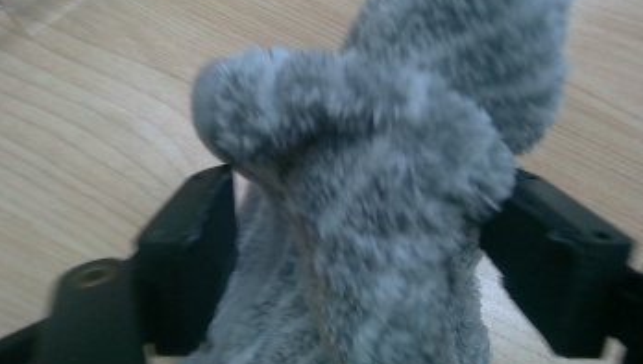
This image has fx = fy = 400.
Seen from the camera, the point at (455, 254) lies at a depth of 3.4 in.
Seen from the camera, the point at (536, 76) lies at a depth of 3.3 in.
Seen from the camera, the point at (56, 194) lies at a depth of 6.6 in.
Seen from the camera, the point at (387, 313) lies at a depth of 3.2 in.
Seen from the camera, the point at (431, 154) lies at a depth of 3.1 in.
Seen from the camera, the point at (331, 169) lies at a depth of 3.2 in.
